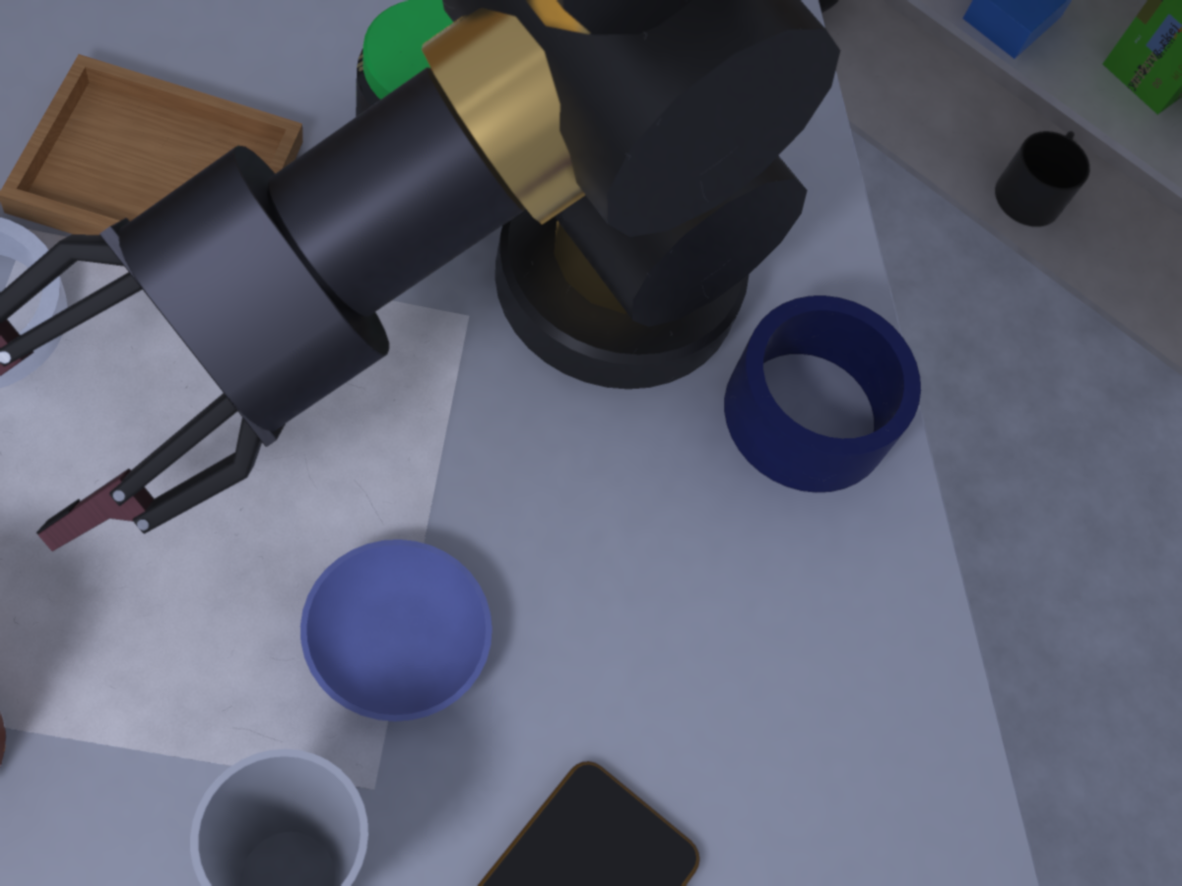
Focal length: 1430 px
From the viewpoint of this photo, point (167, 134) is 79.7 cm away.
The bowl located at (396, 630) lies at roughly 69.2 cm from the camera.
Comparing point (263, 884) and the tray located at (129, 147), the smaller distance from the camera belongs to point (263, 884).
